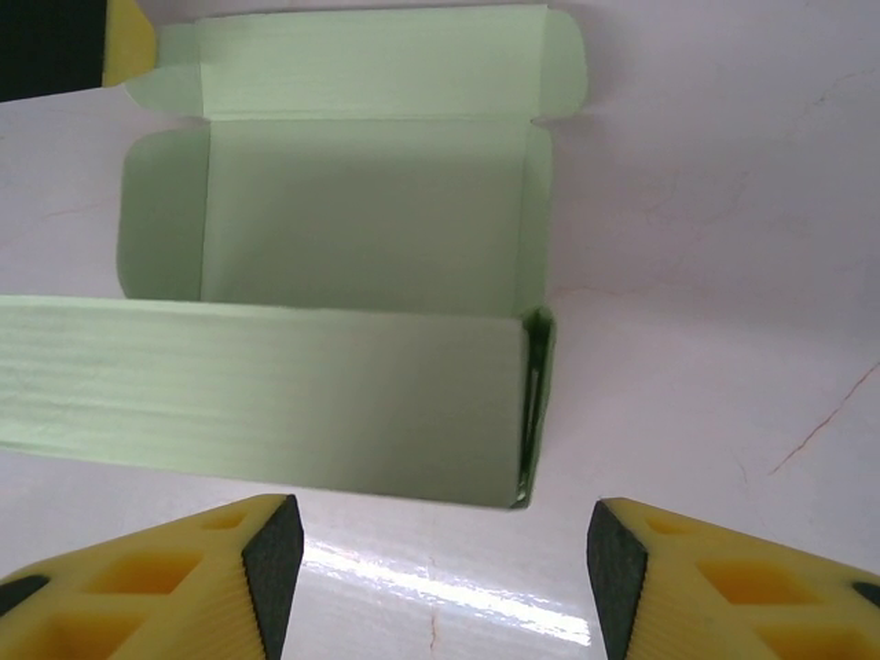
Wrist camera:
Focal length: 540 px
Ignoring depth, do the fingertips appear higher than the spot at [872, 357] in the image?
No
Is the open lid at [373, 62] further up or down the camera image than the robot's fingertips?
Up
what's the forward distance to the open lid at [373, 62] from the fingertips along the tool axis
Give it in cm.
18.2 cm
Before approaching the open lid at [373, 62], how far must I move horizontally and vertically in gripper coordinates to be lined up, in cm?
Left by 3.0 cm and up by 7.1 cm
